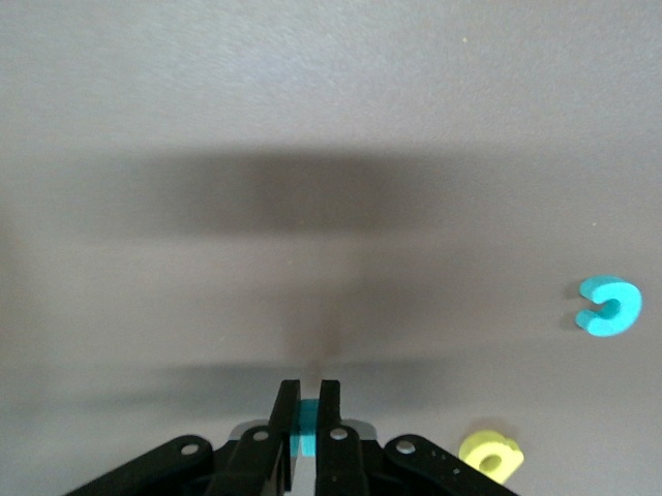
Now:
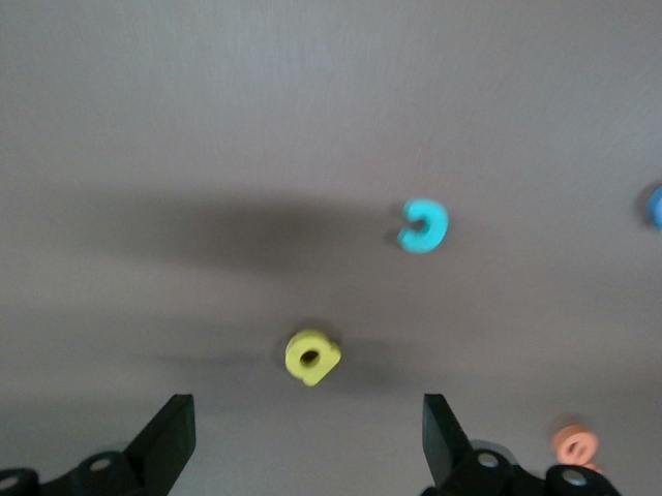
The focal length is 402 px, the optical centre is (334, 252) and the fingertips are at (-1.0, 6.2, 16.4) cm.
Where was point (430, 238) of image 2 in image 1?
[620, 320]
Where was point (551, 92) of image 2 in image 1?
out of view
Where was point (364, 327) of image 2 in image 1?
[543, 419]
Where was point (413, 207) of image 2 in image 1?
[598, 289]
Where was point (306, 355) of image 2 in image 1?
[486, 460]
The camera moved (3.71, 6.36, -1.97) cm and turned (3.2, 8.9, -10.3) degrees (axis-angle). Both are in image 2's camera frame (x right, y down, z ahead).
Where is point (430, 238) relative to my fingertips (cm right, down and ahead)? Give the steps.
In image 1: (620, 320)
Lens distortion: small
Corrected for the turn = (620, 320) rotated by (-3.2, -8.9, 10.3) degrees = (521, 377)
Shift in y = 377 - 238 = 139 px
Pixels from centre = 377 - 252 = 125 px
Depth = (focal length · move down - pixels from centre · move ahead) / shift = (402 · 6.36 - 125 · (-1.97)) / 139 = (2556.72 - (-246.25)) / 139 = 2802.97 / 139 = 20.2 cm
Right of the camera = (x - centre x) · depth / focal length = (430 - 334) · 20.2 / 402 = 4.8 cm
Down from the camera = (y - centre y) · depth / focal length = (238 - 252) · 20.2 / 402 = -0.7 cm
From the fingertips = (right, down, depth) - fingertips = (4.8, -0.7, 20.2) - (-1.0, 6.2, 16.4) = (5.8, -6.9, 3.8) cm
Would closing now pinch that exact spot? no
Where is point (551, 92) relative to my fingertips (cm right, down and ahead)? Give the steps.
In image 1: out of view, so can't triangulate
Estimated depth ≈ 19.3 cm
Right of the camera ≈ 10.6 cm
Down from the camera ≈ -7.8 cm
From the fingertips = (right, down, depth) - fingertips = (10.6, -7.8, 19.3) - (-1.0, 6.2, 16.4) = (11.6, -14.0, 2.9) cm
Would closing now pinch that exact spot? no
